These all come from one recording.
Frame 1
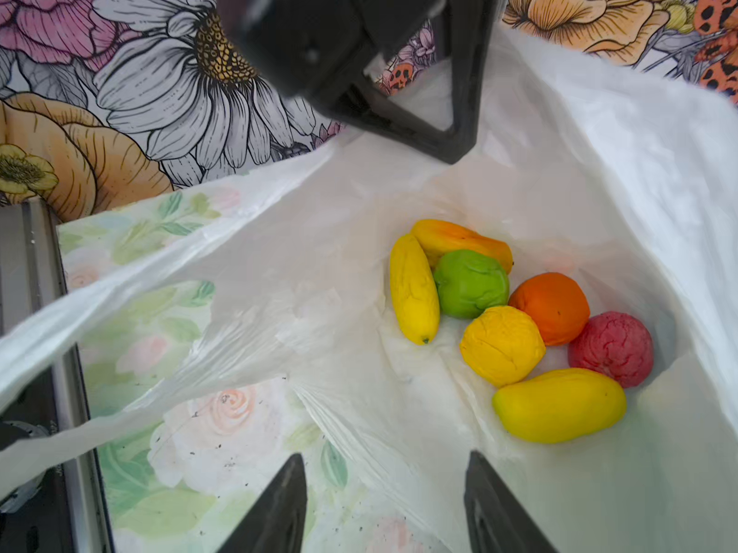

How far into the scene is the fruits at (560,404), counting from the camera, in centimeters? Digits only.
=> 24.8
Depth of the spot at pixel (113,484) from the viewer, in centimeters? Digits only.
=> 24.2
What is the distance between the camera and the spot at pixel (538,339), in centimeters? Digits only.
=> 27.0
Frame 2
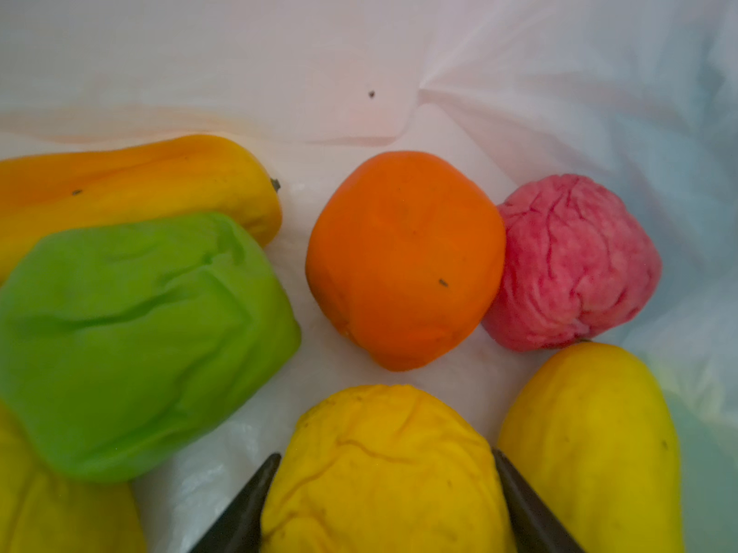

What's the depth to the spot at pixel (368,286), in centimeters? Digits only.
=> 10.0
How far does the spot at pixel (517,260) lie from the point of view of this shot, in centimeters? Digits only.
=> 11.7
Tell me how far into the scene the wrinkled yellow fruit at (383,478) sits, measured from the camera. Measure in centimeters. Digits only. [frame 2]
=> 6.3
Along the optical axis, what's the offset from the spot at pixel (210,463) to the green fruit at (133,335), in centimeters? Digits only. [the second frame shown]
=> -3.7
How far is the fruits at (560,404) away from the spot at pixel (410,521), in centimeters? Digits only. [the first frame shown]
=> 15.2
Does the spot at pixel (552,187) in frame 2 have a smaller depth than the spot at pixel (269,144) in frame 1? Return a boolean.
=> True
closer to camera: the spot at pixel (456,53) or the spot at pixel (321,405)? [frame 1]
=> spot at pixel (456,53)
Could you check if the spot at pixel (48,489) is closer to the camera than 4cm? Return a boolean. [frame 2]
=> False
